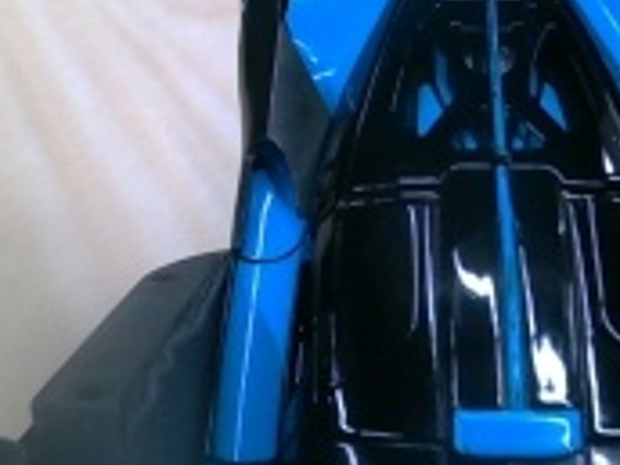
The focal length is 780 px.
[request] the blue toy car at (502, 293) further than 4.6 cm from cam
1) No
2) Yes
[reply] 2) Yes
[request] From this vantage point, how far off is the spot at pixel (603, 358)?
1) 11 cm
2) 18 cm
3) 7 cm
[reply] 3) 7 cm
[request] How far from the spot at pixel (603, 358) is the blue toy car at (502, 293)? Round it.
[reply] 1 cm.
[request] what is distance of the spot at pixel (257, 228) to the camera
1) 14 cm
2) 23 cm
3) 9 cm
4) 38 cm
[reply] 3) 9 cm
